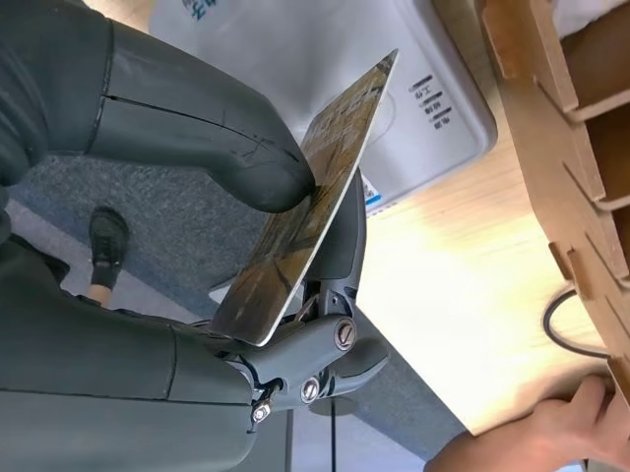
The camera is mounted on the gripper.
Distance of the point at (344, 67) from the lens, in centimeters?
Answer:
13.8 centimeters
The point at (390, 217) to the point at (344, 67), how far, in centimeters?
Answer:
11.5 centimeters
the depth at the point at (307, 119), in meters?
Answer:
0.152 meters
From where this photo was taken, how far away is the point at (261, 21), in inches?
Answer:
5.2 inches
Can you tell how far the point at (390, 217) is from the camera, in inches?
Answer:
9.4 inches
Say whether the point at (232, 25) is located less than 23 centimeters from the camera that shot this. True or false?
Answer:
true
